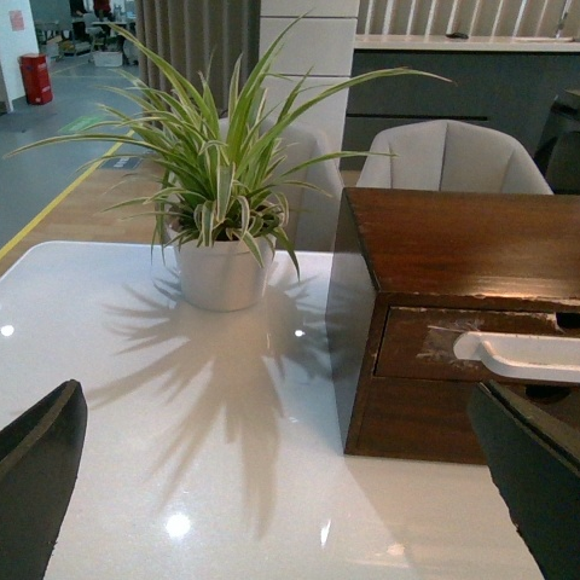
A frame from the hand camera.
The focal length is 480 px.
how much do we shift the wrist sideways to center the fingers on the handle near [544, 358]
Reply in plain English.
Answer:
Lining my fingers up with the handle near [544, 358] takes a sideways move of 25.7 cm right.
